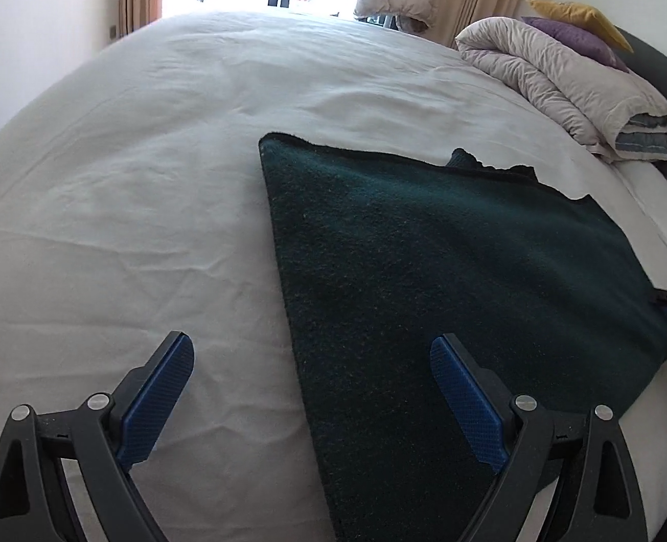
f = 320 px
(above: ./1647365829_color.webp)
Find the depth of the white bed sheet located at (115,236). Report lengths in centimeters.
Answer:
It's about 14.9 centimetres away.
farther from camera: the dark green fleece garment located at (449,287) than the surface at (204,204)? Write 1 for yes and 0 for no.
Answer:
0
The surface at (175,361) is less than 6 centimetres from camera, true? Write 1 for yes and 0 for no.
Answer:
0
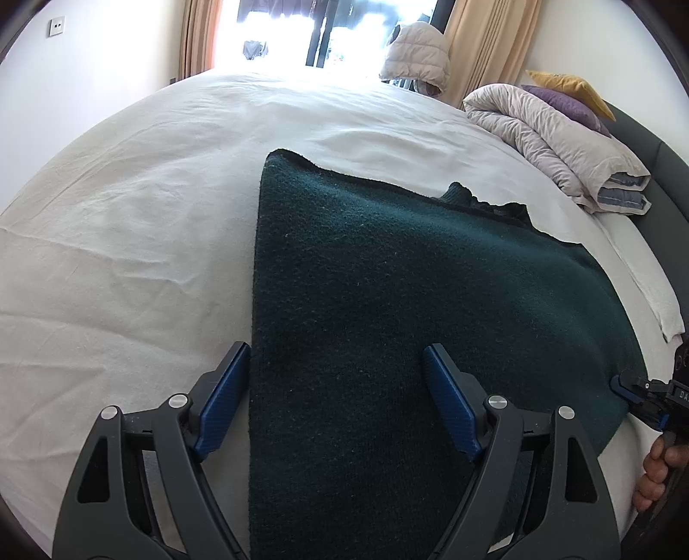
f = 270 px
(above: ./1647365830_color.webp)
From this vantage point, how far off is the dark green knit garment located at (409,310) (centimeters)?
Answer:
I'd estimate 12.5 centimetres.
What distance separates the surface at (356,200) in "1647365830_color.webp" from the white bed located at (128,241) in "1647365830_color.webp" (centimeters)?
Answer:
They're about 15.0 centimetres apart.
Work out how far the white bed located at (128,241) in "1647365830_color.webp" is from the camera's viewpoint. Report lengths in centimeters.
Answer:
12.7 centimetres from the camera.
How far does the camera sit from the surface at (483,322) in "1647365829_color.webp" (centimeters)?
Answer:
Its depth is about 15.1 centimetres.
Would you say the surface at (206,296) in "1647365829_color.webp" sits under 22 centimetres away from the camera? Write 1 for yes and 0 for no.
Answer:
1
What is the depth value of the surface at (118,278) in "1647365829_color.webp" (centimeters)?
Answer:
Somewhere near 13.6 centimetres.
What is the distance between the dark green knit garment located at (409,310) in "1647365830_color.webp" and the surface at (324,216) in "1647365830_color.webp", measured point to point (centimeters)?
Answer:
It comes to 6.9 centimetres.
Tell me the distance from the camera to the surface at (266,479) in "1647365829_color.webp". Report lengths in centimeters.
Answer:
It's 10.2 centimetres away.
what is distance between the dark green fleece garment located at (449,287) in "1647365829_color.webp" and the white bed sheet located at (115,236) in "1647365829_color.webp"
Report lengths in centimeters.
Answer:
I'd say 18.7 centimetres.
